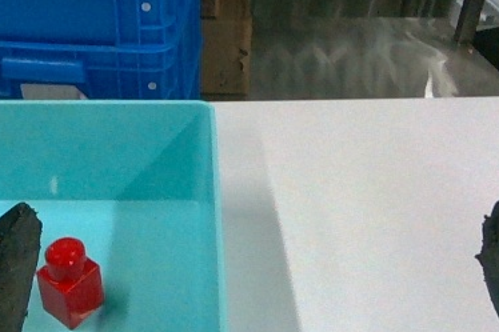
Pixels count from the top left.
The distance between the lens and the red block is 35.1cm.
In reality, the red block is 4.7cm wide.
